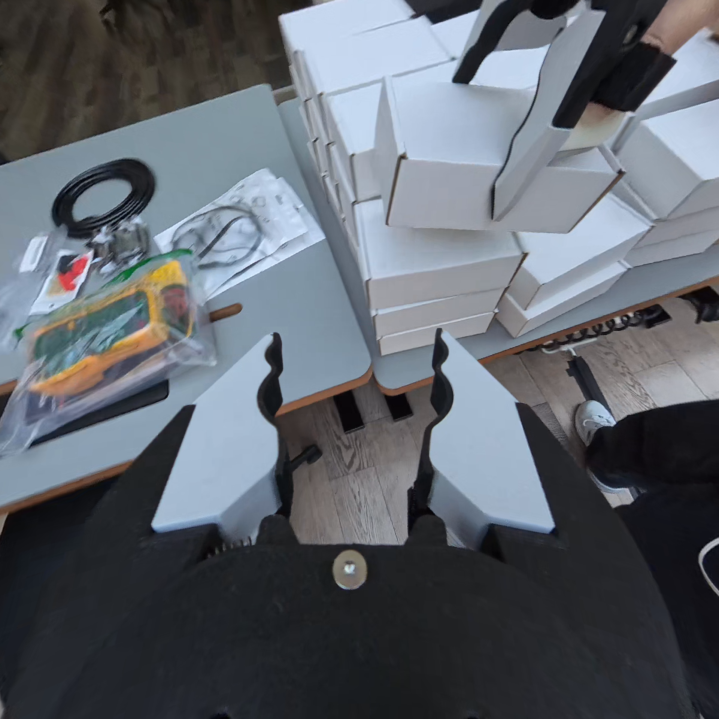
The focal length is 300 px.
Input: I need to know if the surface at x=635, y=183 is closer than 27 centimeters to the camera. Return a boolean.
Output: False
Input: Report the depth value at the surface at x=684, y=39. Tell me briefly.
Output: 13.9 centimeters from the camera.
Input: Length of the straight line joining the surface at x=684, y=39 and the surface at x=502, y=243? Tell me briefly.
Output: About 16.1 centimeters apart.
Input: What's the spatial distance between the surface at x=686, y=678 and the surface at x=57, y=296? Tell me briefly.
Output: About 91.8 centimeters, straight-line.
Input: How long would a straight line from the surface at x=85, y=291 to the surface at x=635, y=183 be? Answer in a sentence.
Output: My estimate is 80.0 centimeters.
